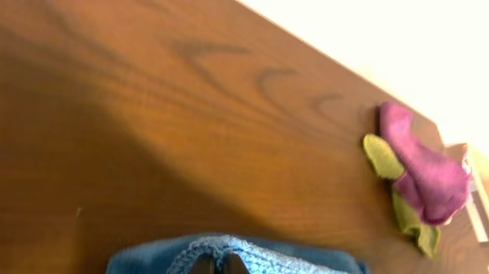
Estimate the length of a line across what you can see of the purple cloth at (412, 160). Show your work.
Physical size: about 16.9 cm
Opposite edges: (380, 123), (457, 211)
Size in the image = sqrt((457 - 380)^2 + (211 - 123)^2) = 117 px
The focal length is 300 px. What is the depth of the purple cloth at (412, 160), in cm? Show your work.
Distance = focal length * physical size / size in the image = 300 * 16.9 / 117 = 43.3 cm
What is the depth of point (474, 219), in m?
0.811
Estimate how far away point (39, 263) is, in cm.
14.1
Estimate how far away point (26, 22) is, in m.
0.171
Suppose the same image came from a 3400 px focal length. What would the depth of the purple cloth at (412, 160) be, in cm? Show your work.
Distance = focal length * physical size / size in the image = 3400 * 16.9 / 117 = 491.1 cm
